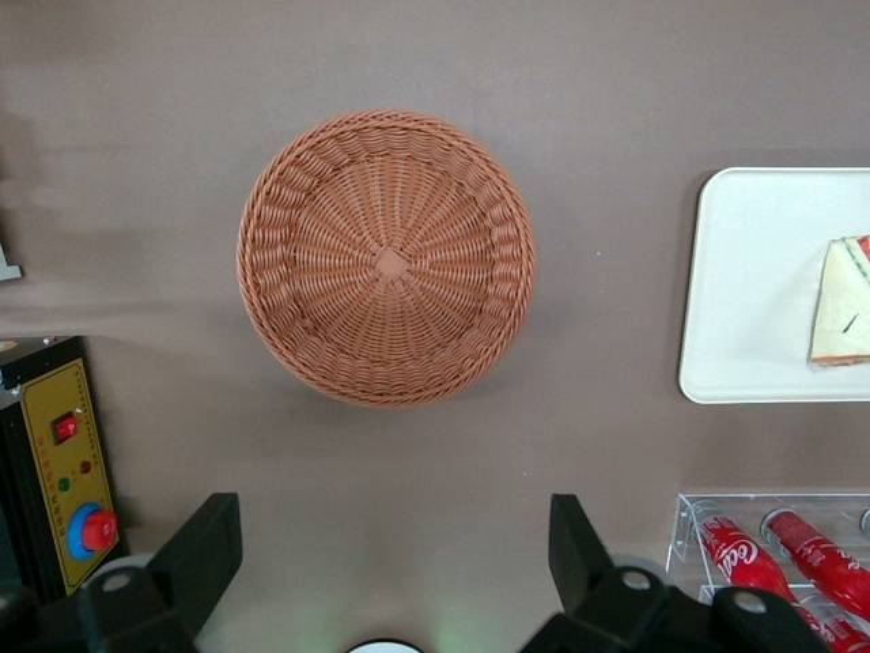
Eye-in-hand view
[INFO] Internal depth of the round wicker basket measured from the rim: 46 mm
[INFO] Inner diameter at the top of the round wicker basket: 274 mm
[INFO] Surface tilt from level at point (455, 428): 0°
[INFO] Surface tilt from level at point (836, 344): 79°
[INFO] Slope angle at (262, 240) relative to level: 56°
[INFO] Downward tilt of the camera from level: 77°
